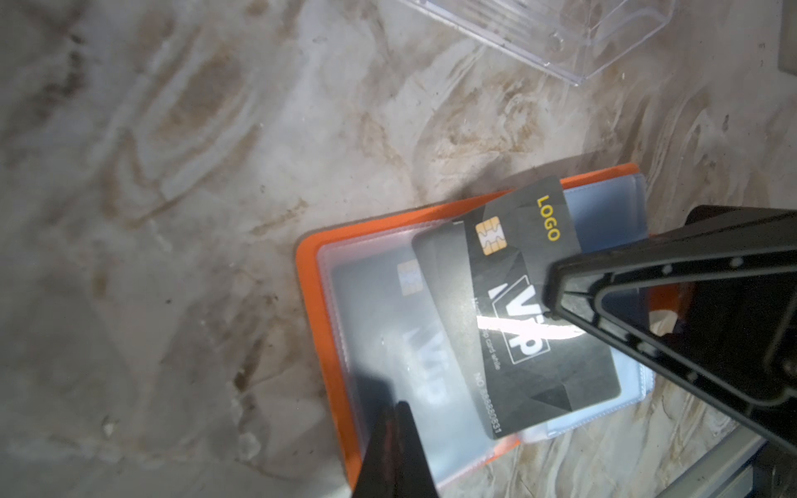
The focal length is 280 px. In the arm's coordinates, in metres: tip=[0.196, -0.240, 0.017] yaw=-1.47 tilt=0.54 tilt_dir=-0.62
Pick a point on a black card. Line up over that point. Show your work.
Black card: at (388, 345)
Where the gripper would land: (380, 406)
Gap right in the picture ≈ 0.001 m
Gap up in the picture ≈ 0.023 m
Picture right, in the arm's axes = (cos(yaw), sin(yaw)) = (cos(-1.47), sin(-1.47)) = (0.101, -0.995)
Picture up, in the arm's axes = (-sin(yaw), cos(yaw)) = (0.995, 0.101)
Move = gap right × picture right + gap up × picture up = 0.001 × (0.101, -0.995) + 0.023 × (0.995, 0.101) = (0.023, 0.001) m
New position = tip + move = (0.196, -0.240) + (0.023, 0.001) = (0.219, -0.239) m
Length of the move = √(0.023² + 0.001²) = 0.023 m
Lined up already (within 0.02 m)? 0.023 ≥ 0.02, so no
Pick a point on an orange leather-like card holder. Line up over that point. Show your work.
Orange leather-like card holder: at (319, 345)
Where the gripper would land: (380, 406)
Gap right in the picture ≈ -0.022 m
Gap up in the picture ≈ 0.025 m
Picture right, in the arm's axes = (cos(yaw), sin(yaw)) = (cos(-1.47), sin(-1.47)) = (0.101, -0.995)
Picture up, in the arm's axes = (-sin(yaw), cos(yaw)) = (0.995, 0.101)
Move = gap right × picture right + gap up × picture up = -0.022 × (0.101, -0.995) + 0.025 × (0.995, 0.101) = (0.023, 0.024) m
New position = tip + move = (0.196, -0.240) + (0.023, 0.024) = (0.219, -0.216) m
Length of the move = √(0.023² + 0.024²) = 0.033 m
Lined up already (within 0.02 m)? 0.033 ≥ 0.02, so no
